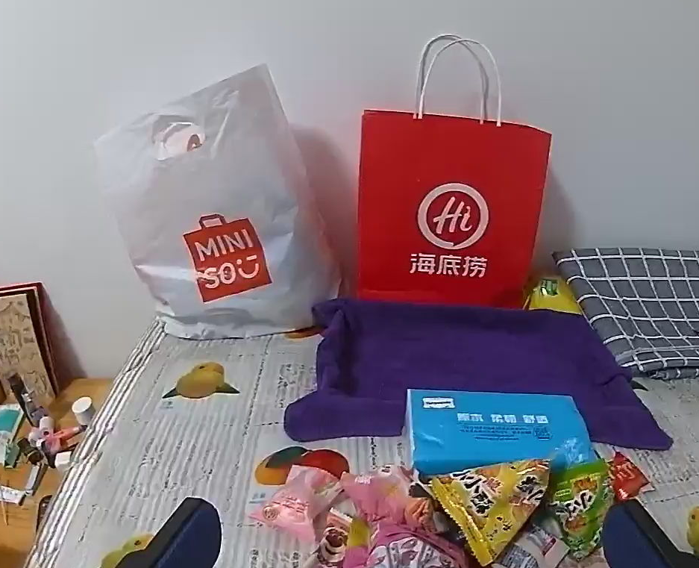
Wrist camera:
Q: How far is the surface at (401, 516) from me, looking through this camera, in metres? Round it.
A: The estimated depth of the surface at (401, 516) from the camera is 0.28 metres.
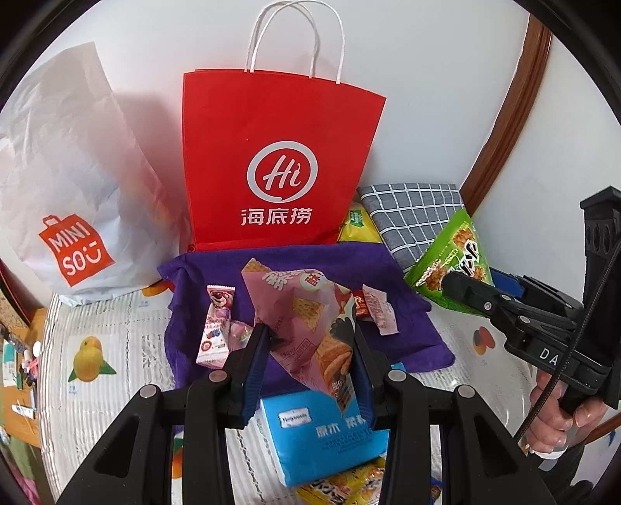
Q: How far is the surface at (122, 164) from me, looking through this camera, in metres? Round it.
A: The estimated depth of the surface at (122, 164) from the camera is 0.17 metres.
